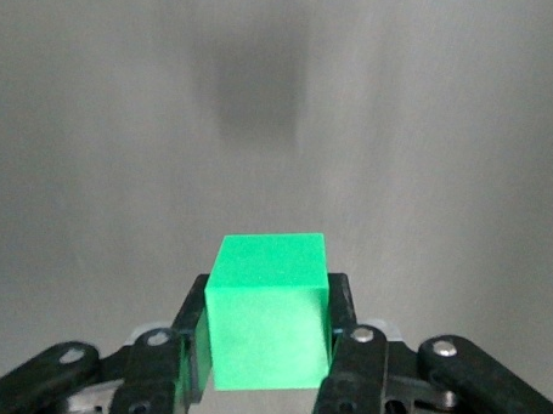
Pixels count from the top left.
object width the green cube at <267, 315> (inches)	1.4
